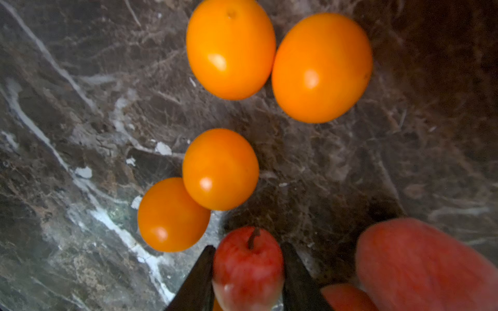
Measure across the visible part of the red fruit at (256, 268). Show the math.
True size ≈ 3.1 cm
Edges: (213, 268), (284, 268)
Apparent size = 284 - 213 = 71 px
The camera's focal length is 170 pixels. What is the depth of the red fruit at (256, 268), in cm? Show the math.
Distance = focal length * true size / apparent size = 170 * 3.1 / 71 = 7.4 cm
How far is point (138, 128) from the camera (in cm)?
9.8
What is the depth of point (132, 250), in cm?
11.9
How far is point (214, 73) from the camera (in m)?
0.059
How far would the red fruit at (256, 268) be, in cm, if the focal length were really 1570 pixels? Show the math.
Distance = focal length * true size / apparent size = 1570 * 3.1 / 71 = 68.5 cm
